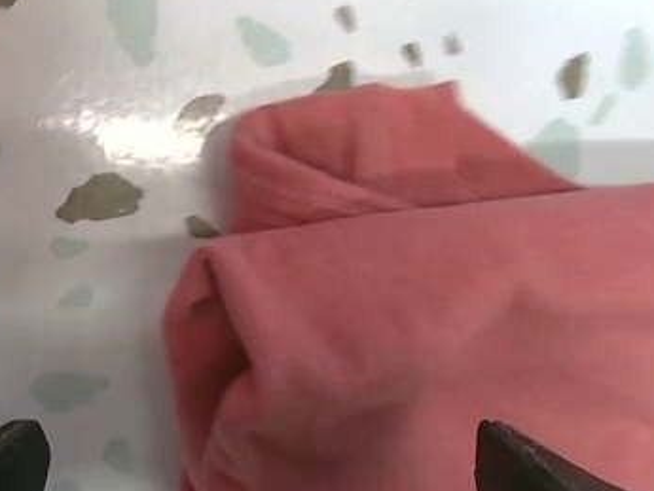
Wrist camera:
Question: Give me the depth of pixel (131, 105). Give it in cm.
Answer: 16.8 cm

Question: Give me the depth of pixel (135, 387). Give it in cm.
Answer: 17.3 cm

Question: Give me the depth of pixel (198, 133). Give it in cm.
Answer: 17.4 cm

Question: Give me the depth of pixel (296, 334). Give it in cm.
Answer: 14.9 cm

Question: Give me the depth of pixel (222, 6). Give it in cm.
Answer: 17.4 cm

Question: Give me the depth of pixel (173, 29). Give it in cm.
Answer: 17.0 cm

